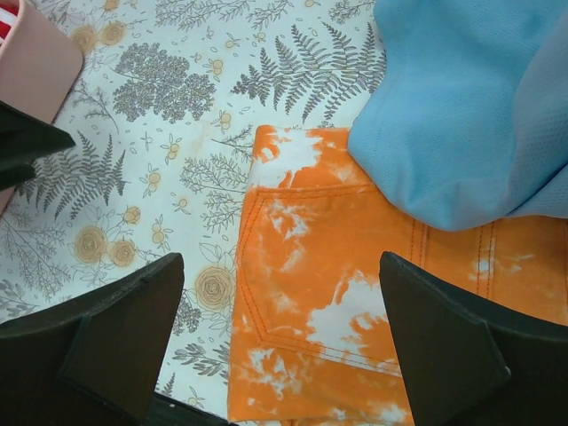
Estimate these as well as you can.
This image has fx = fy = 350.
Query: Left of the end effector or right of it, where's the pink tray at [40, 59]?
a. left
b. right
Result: a.
